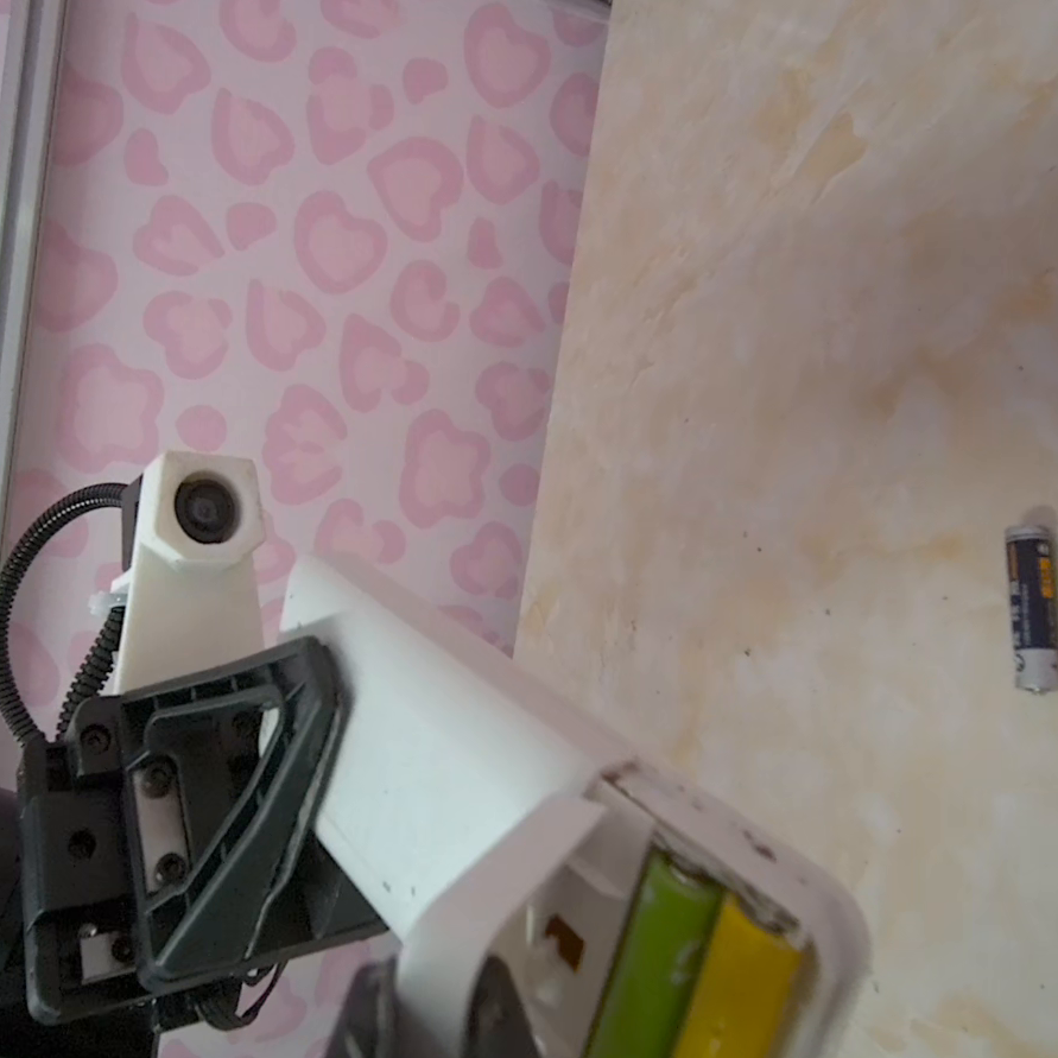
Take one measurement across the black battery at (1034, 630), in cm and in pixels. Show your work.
True size ~ 4.4 cm
Opposite edges: (1029, 522), (1038, 692)
Apparent size = sqrt((1038 - 1029)**2 + (692 - 522)**2) = 170 px
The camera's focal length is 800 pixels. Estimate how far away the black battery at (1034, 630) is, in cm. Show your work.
Distance from the camera = focal length * true size / apparent size = 800 * 4.4 / 170 = 20.7 cm
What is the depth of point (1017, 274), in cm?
24.1
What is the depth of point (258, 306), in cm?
61.8
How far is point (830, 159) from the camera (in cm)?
33.0
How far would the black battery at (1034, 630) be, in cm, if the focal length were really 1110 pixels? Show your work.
Distance from the camera = focal length * true size / apparent size = 1110 * 4.4 / 170 = 28.7 cm
